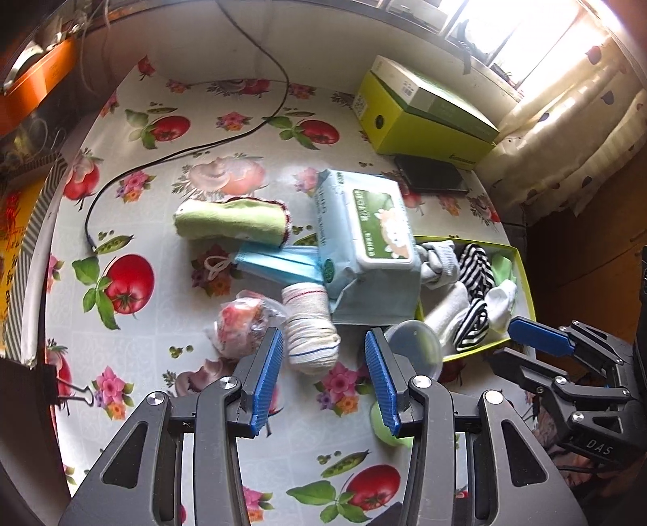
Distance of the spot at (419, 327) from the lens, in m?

About 0.215 meters from the camera.

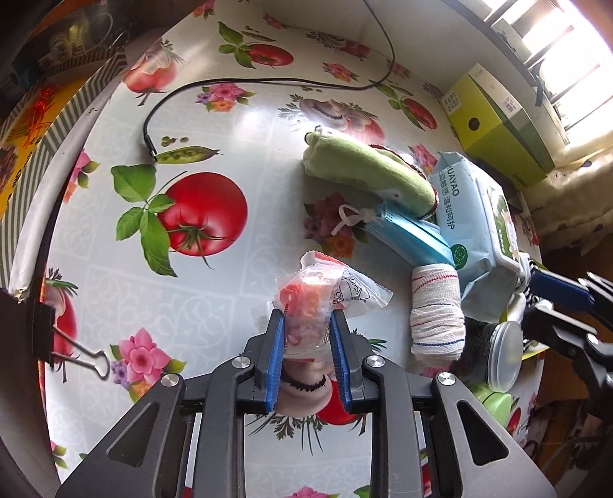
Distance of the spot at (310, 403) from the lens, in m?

About 0.146 meters from the camera.

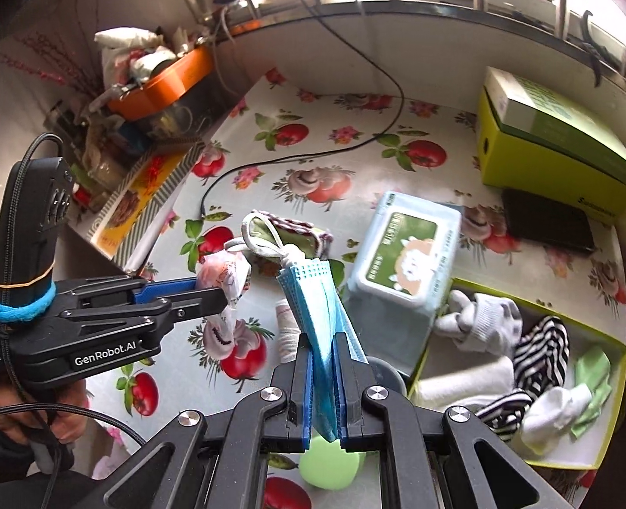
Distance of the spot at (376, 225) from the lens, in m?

About 0.254 meters from the camera.

